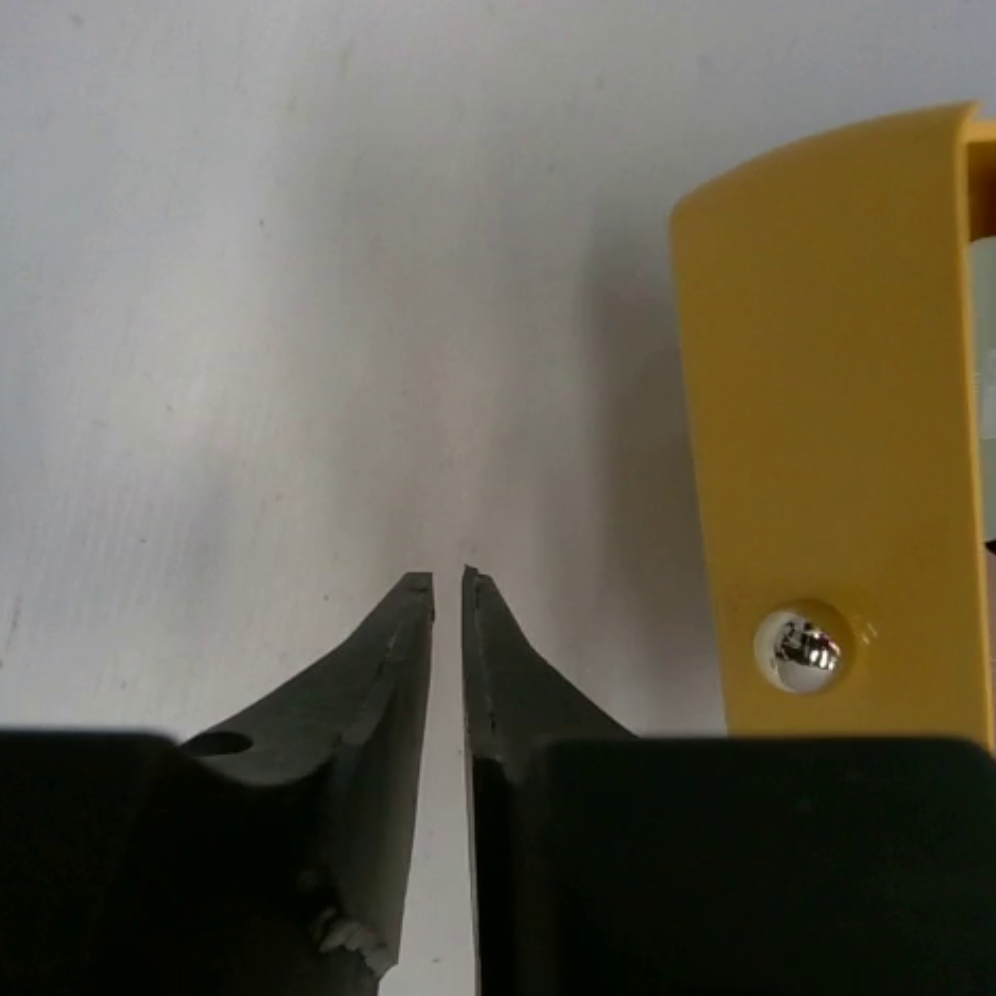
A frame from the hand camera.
1. need to line the fingers up with the small shiny knob, which way, left or right?
Right, judging by the image.
2. From the fingertips, how far forward (along the gripper axis) is the small shiny knob in meters? Roughly is fine.
0.01 m.
